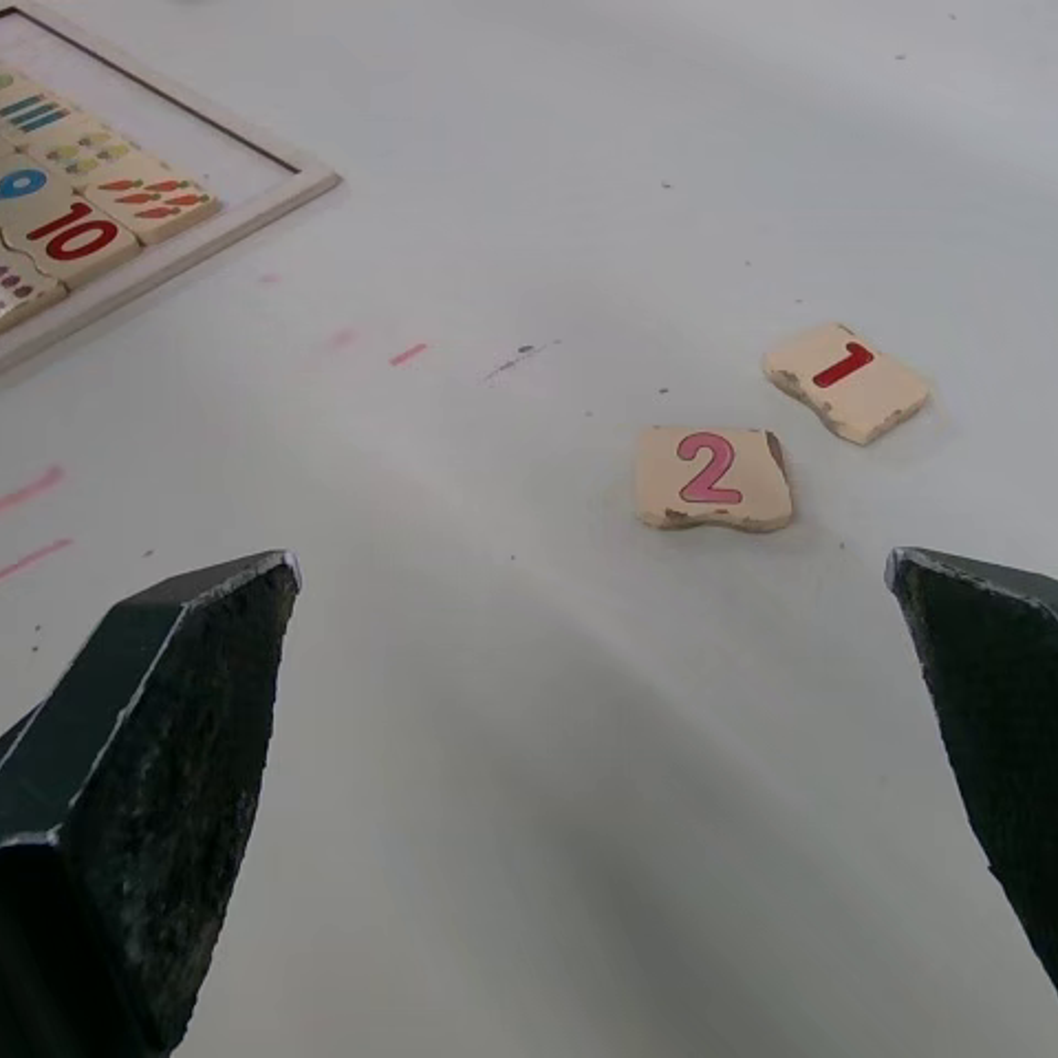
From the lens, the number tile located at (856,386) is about 22 centimeters away.
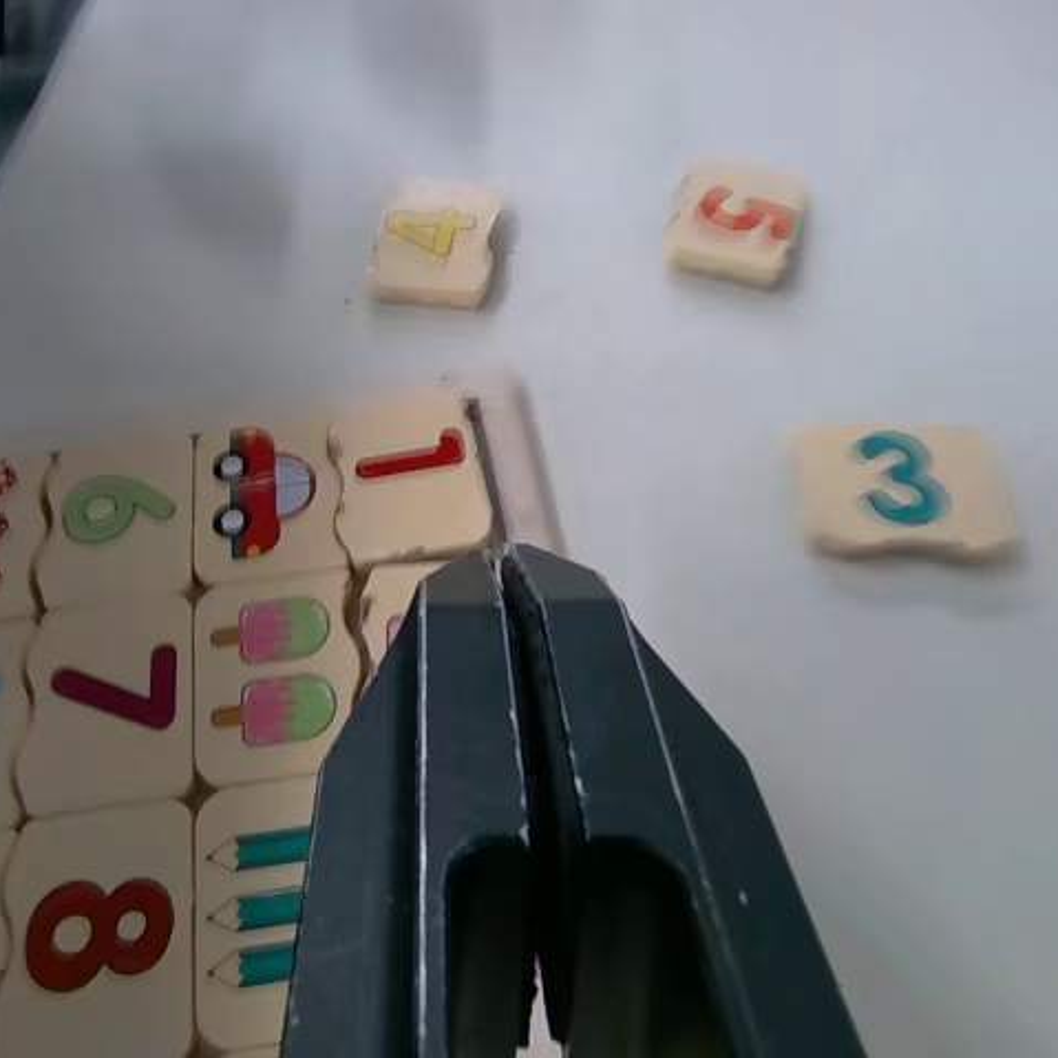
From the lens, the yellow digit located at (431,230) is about 20 centimeters away.
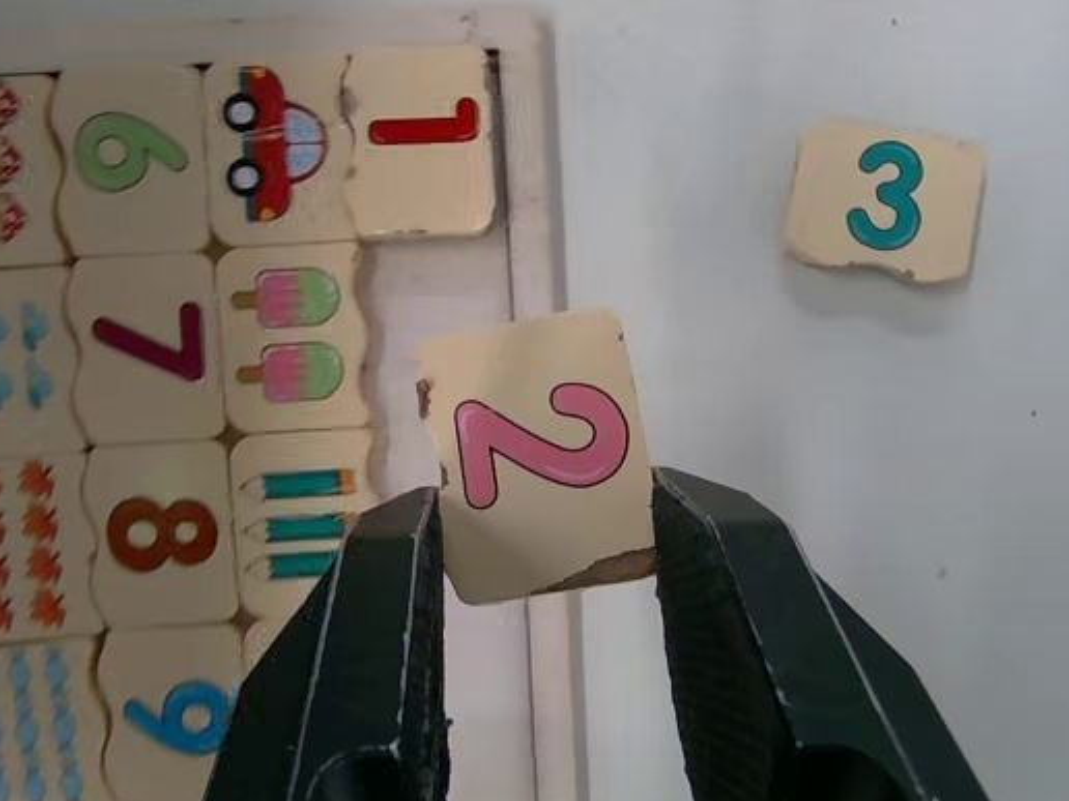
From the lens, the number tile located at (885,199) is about 16 centimeters away.
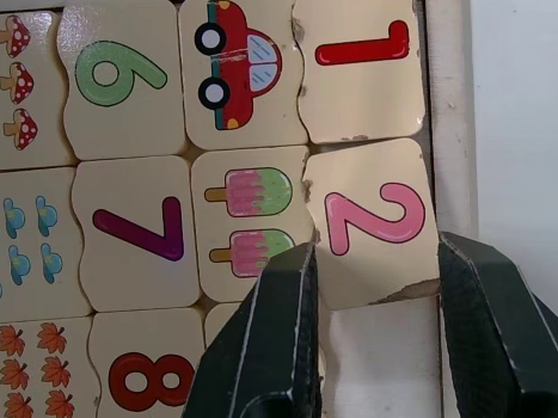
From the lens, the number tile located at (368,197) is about 11 centimeters away.
